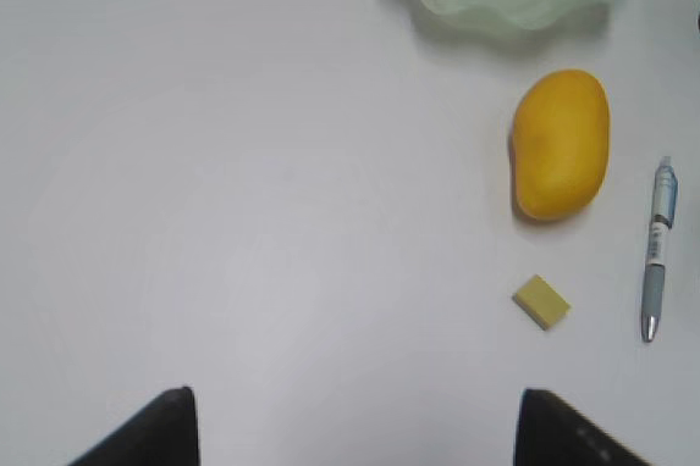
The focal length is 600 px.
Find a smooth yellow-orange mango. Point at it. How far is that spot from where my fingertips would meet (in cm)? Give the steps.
Where the fingertips would meet: pixel (354, 448), depth ≈ 12.0 cm
Smooth yellow-orange mango: pixel (562, 116), depth ≈ 40.4 cm
Forward = object depth - fingertip depth = 40.4 - 12.0 = 28.4 cm
Right of the fingertips ≈ 14.5 cm
Down from the fingertips ≈ -13.9 cm
Total distance = √(forward² + right² + down²) = √(28.4² + 14.5² + (-13.9)²) = 34.8 cm
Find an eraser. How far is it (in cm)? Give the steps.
Position in the image: (540, 301)
Opposite edges: (524, 285), (560, 320)
Span in the image = √((560 - 524)² + (320 - 285)²) = 50 px
Actual span ≈ 3.2 cm
Distance = focal length · actual span / span in the image = 600 · 3.2 / 50 = 38.4 cm
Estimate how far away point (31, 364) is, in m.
0.383
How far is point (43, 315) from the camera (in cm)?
39.6
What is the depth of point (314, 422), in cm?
37.6
